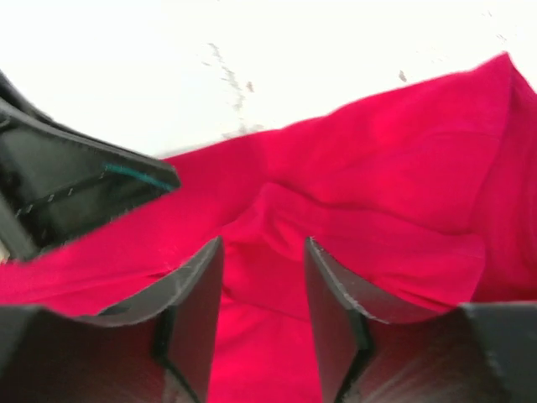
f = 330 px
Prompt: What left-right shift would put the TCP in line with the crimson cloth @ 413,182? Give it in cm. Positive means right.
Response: 10.3

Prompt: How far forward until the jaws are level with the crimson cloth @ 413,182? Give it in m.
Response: 0.074

